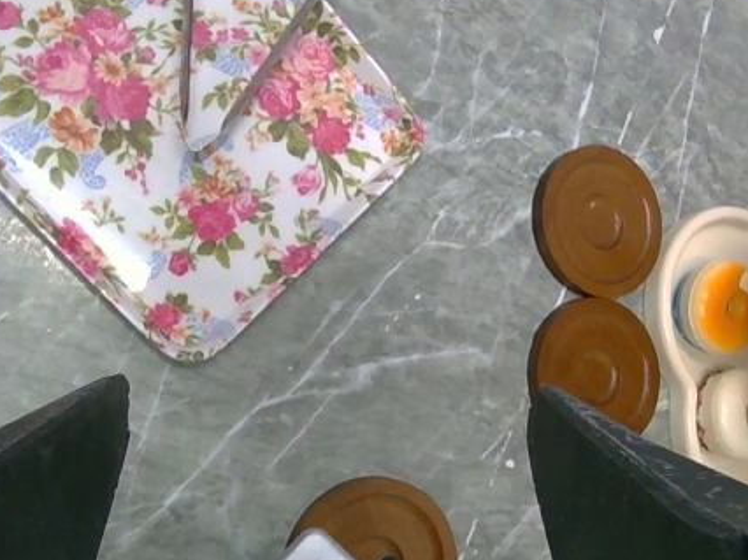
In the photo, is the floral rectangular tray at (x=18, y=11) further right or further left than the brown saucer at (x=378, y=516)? Left.
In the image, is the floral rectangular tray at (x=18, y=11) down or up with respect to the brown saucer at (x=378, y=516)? Up.
